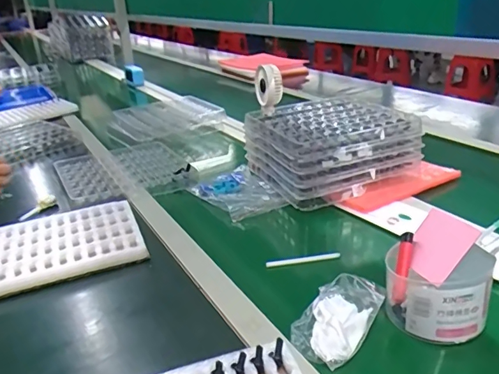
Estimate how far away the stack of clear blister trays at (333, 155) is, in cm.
93.3
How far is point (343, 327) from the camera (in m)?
0.53
